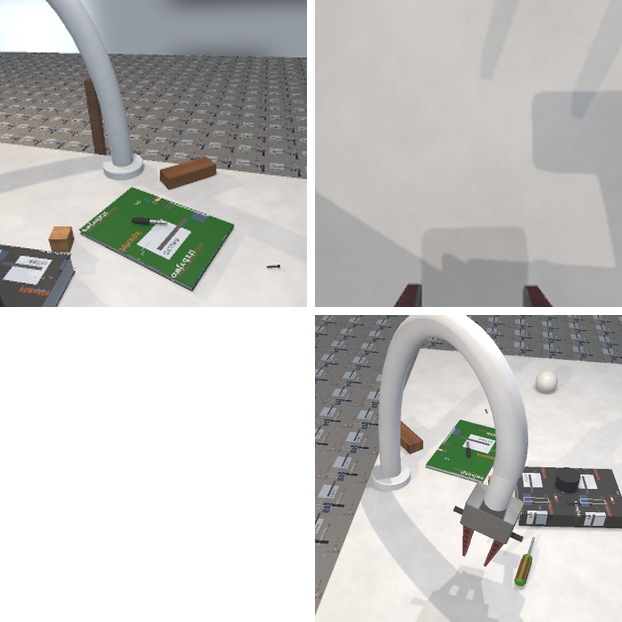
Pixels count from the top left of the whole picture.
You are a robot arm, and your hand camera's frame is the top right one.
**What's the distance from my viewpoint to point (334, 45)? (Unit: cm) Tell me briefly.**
From the lens, point (334, 45) is about 17.8 cm away.

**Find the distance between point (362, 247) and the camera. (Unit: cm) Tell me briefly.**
The image puts point (362, 247) at a depth of 19.7 cm.

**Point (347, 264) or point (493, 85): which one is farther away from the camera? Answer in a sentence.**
Out of point (347, 264) and point (493, 85), the one further from the camera is point (347, 264).

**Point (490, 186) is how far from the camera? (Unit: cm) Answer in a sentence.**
In this image, the depth of point (490, 186) is roughly 18.0 cm.

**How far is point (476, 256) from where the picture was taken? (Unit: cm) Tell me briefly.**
Point (476, 256) appears at a camera distance of 18.8 cm.

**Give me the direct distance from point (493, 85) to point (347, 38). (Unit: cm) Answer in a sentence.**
The actual distance between point (493, 85) and point (347, 38) is close to 7.2 cm.

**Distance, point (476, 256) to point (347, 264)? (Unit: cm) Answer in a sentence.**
Measured point to point, point (476, 256) and point (347, 264) are 6.7 cm apart.

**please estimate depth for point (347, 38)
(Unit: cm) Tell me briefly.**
The distance from the camera to point (347, 38) is 17.7 cm.

